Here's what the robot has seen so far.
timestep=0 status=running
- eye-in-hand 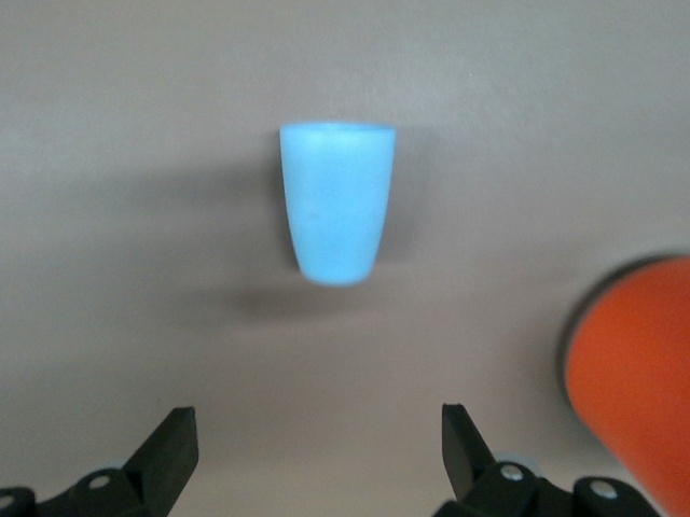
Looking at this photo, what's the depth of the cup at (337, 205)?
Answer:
25.6 cm.
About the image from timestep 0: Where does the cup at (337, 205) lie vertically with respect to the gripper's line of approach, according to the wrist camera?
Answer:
8.2 cm up.
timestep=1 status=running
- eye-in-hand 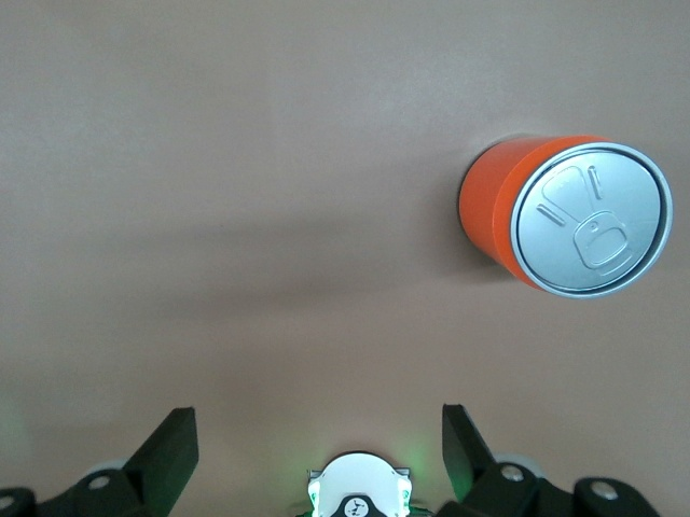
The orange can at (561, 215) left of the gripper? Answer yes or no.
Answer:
No.
